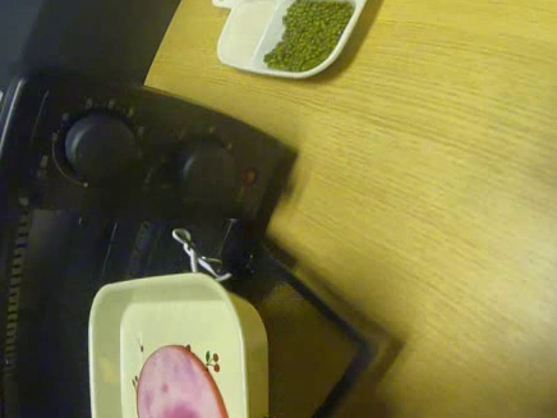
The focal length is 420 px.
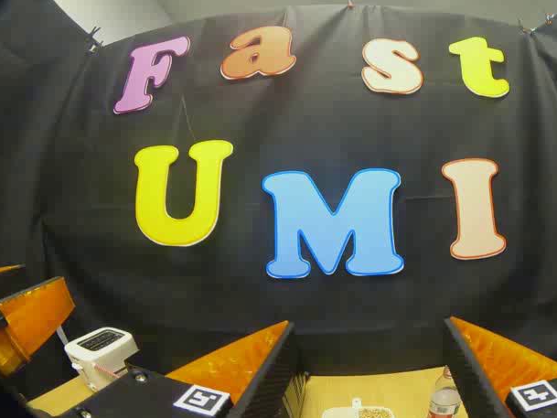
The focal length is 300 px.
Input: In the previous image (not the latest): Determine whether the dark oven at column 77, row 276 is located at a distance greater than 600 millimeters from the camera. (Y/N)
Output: N
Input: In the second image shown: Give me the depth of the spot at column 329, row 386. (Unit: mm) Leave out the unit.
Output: 648
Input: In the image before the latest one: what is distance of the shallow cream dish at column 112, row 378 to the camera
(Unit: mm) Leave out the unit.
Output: 208
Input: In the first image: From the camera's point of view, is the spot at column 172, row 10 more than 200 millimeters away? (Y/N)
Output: Y
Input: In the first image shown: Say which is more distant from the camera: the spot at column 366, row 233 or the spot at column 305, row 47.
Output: spot at column 305, row 47
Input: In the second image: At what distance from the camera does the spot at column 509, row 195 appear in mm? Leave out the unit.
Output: 624
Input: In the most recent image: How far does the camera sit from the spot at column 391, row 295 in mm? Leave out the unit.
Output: 678
